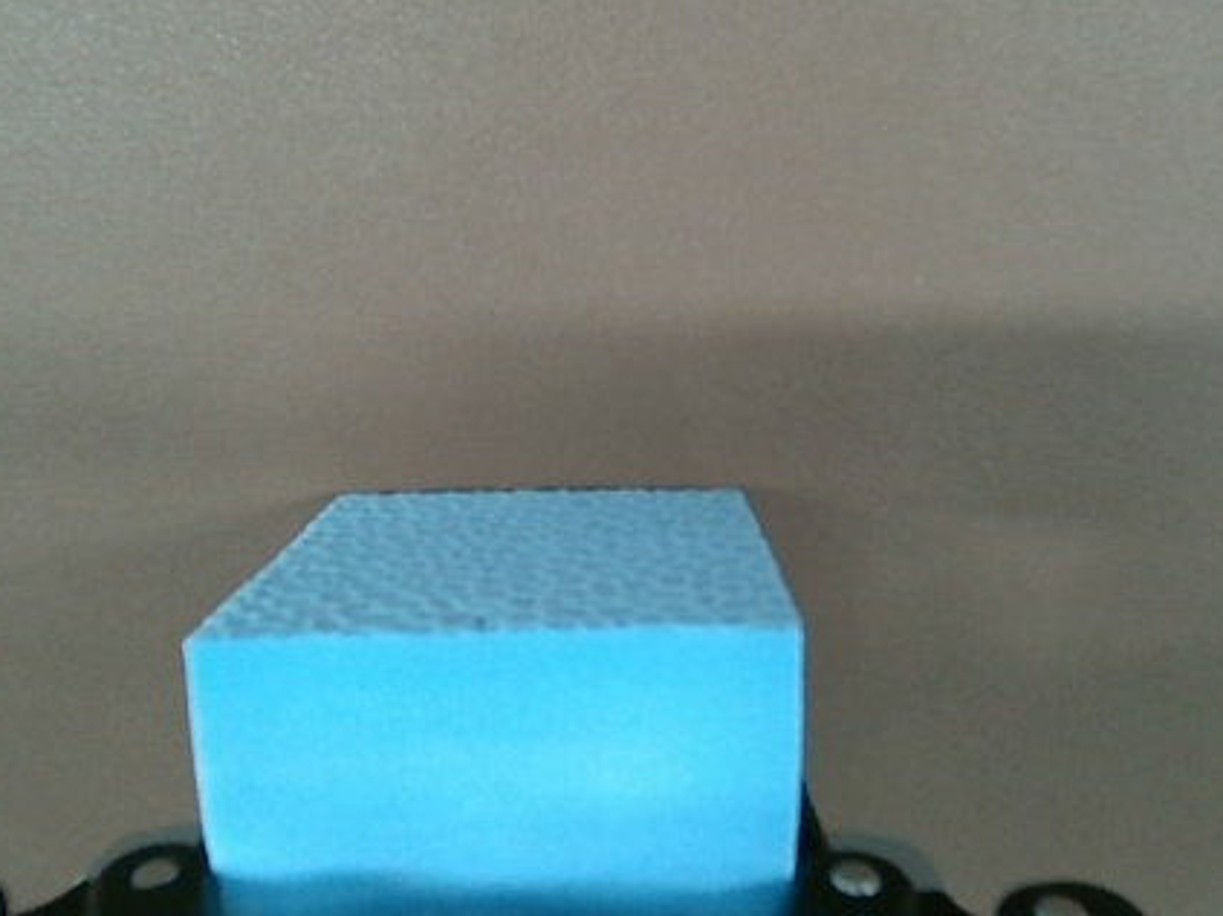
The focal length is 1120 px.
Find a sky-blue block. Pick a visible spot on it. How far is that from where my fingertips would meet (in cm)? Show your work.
Where the fingertips would meet: at (543, 772), depth ≈ 16.4 cm
Sky-blue block: at (504, 692), depth ≈ 10.8 cm
Forward = object depth - fingertip depth = 10.8 - 16.4 = -5.6 cm
Right of the fingertips ≈ 0.0 cm
Down from the fingertips ≈ -2.8 cm
Distance = √(forward² + right² + down²) = √((-5.6)² + 0.0² + (-2.8)²) = 6.3 cm
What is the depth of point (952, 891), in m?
0.182
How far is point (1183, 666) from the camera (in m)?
0.176
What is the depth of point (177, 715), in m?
0.174
